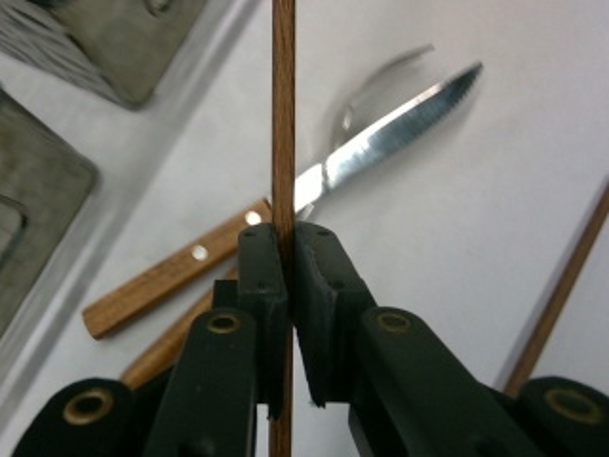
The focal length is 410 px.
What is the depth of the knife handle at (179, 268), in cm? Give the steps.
Actual size ≈ 1.3 cm
Edge pixels: (172, 256), (188, 282)
Size in the image = √((188 − 172)² + (282 − 256)²) = 31 px
Depth = focal length × actual size ÷ size in the image = 410 × 1.3 ÷ 31 = 17.2 cm
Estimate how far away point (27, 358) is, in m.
0.192
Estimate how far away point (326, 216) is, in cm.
19.0
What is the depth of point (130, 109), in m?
0.213
